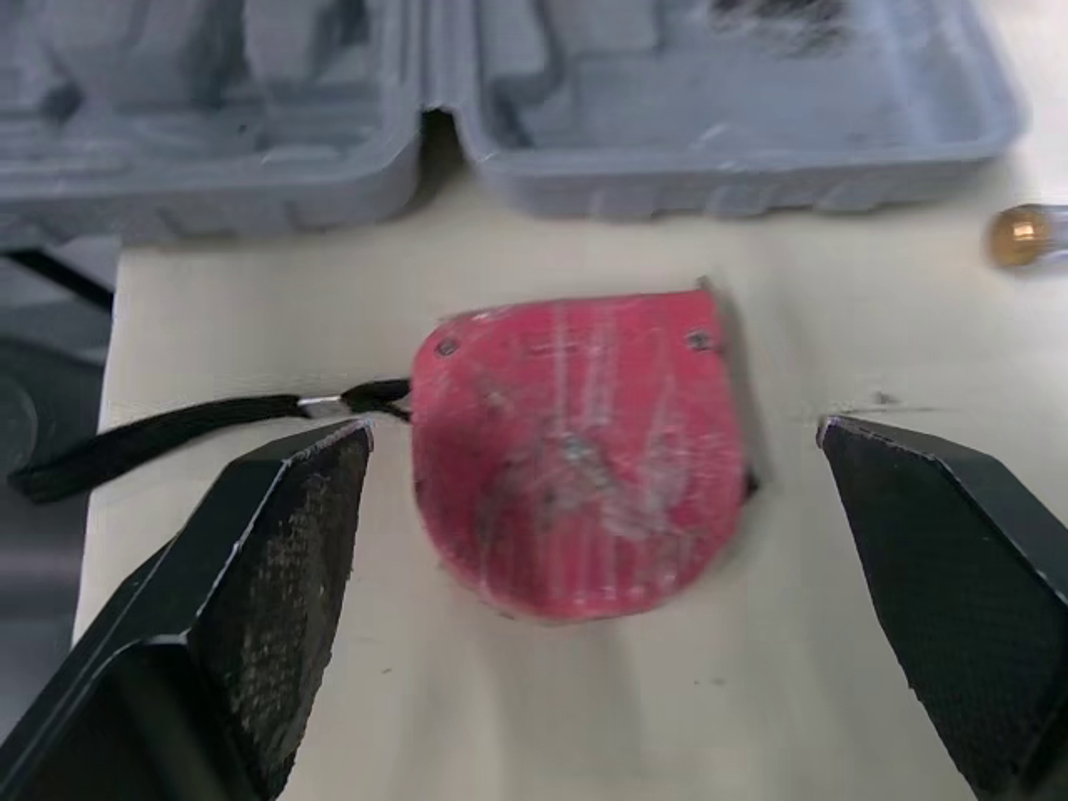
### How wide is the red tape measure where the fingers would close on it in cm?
6.1

